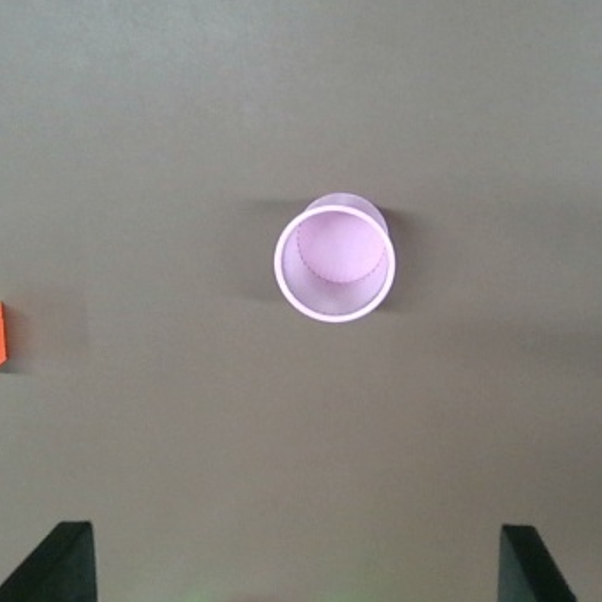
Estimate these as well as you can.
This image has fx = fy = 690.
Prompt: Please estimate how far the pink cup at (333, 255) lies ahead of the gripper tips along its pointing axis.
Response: 443 millimeters.

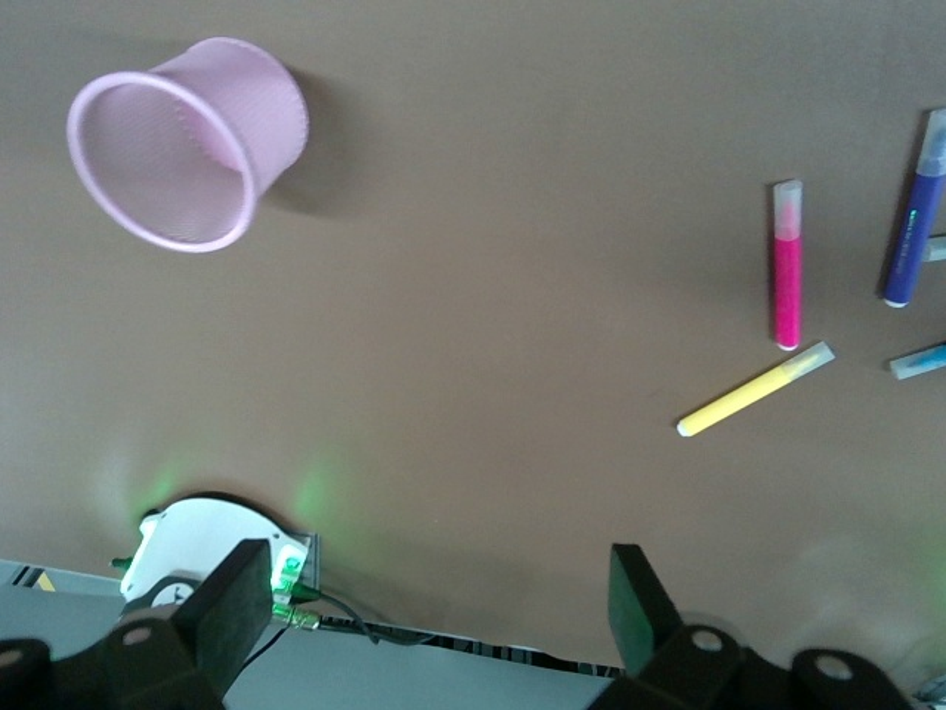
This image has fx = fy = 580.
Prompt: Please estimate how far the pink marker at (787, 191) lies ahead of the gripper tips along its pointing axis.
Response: 201 millimeters.

